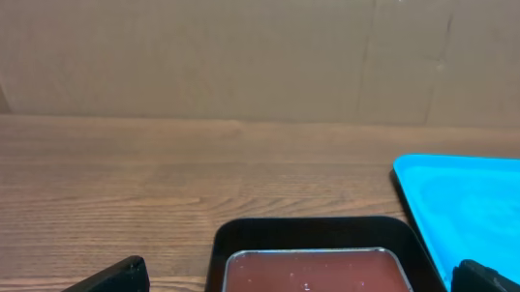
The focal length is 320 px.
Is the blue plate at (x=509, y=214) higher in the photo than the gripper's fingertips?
yes

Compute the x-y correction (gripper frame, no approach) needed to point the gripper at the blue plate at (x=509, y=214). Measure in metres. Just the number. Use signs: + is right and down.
(0.264, 0.160)

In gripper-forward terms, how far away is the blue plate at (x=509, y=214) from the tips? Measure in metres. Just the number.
0.258

